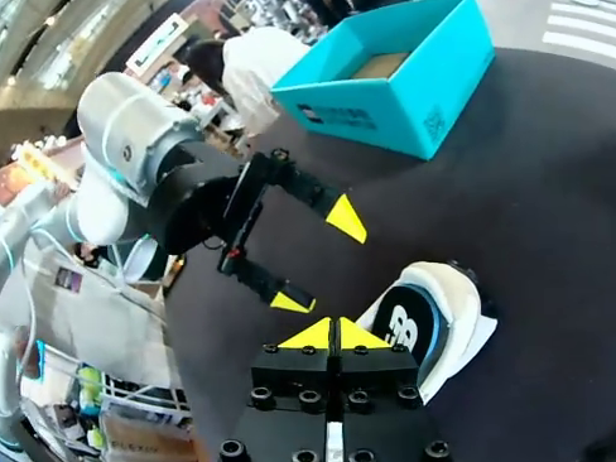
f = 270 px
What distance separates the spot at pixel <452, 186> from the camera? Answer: 300 mm
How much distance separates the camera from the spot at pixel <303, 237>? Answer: 440 mm
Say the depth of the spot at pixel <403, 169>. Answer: 366 mm
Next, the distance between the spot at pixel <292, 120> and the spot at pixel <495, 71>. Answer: 539 mm
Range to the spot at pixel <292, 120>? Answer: 707 mm
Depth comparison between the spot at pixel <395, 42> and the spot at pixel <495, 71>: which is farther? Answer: the spot at pixel <395, 42>
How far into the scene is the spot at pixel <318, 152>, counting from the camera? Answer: 533 mm
